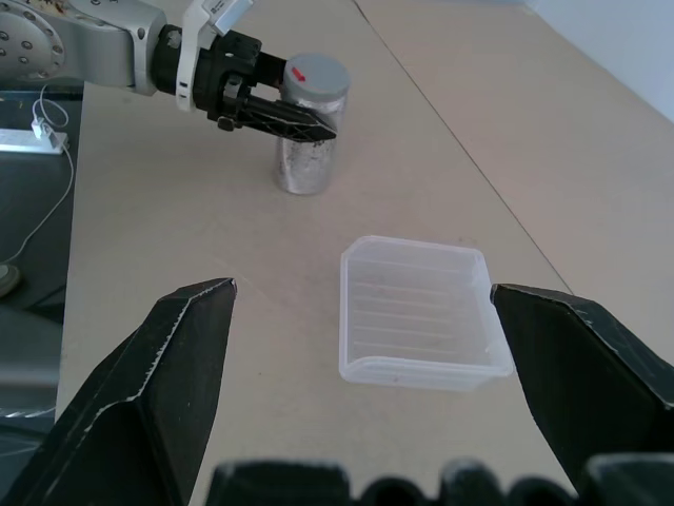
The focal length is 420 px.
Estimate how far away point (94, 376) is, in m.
0.062
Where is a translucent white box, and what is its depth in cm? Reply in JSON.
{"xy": [410, 371], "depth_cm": 28.5}
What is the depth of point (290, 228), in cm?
36.1
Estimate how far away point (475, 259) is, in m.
0.350
